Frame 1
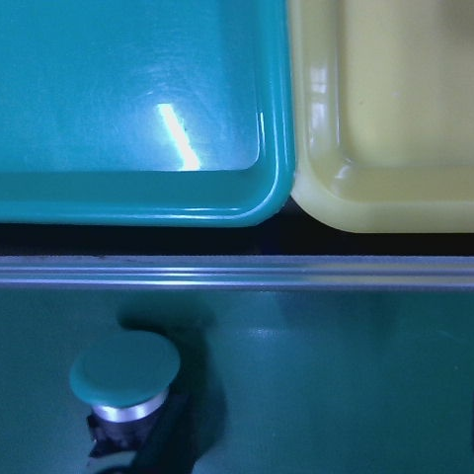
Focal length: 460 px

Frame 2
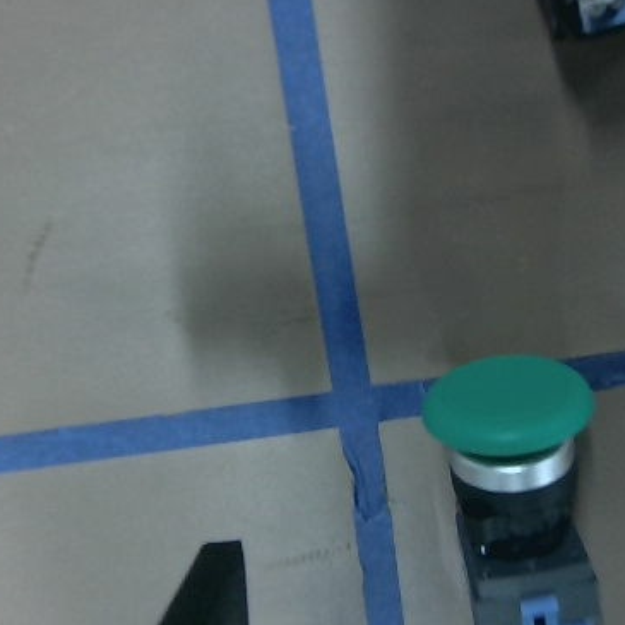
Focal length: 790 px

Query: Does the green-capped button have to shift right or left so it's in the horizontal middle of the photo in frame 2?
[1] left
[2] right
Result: [1]
